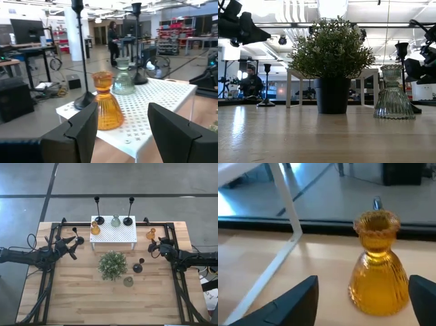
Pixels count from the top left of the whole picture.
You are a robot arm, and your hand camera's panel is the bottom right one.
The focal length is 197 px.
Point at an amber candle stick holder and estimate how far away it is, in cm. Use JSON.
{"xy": [378, 265], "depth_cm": 18.3}
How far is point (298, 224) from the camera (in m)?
0.317
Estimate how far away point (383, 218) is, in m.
0.161
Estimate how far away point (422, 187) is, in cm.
226.4
